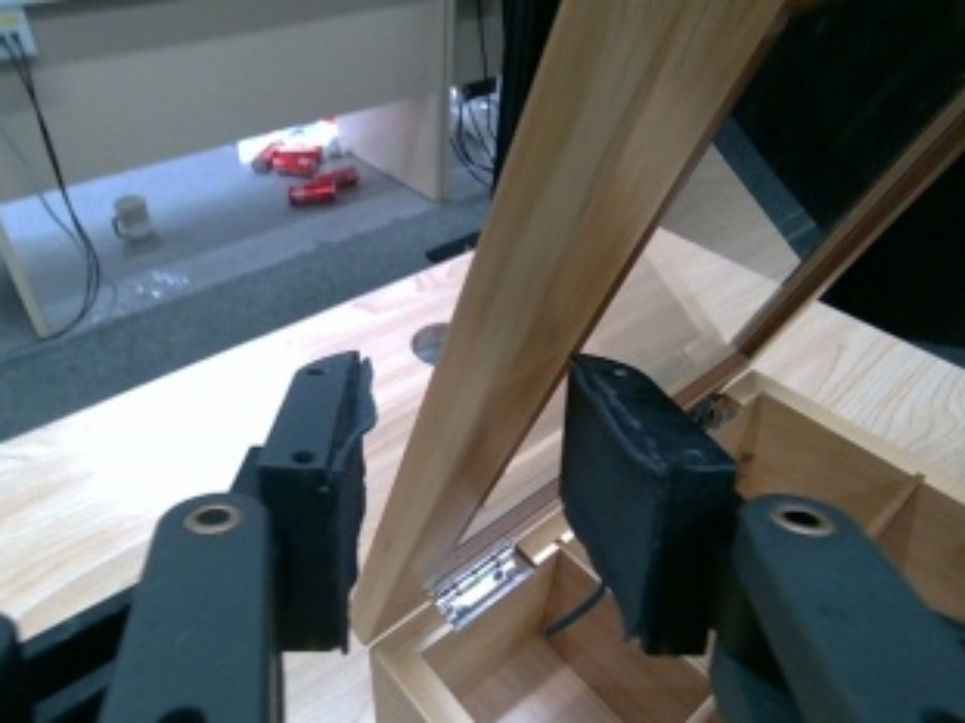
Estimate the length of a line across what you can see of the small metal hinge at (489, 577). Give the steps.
True size ≈ 3.4 cm
Opposite edges: (442, 613), (516, 557)
Size in the image = √((516 - 442)² + (613 - 557)²) = 93 px
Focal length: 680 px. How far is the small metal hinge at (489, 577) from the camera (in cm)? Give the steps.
Distance = focal length × true size / size in the image = 680 × 3.4 / 93 = 24.9 cm
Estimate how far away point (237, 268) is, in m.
1.810
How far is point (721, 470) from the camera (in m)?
0.069
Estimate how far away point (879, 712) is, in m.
0.046
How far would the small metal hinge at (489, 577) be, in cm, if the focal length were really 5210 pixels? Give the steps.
Distance = focal length × true size / size in the image = 5210 × 3.4 / 93 = 190.5 cm
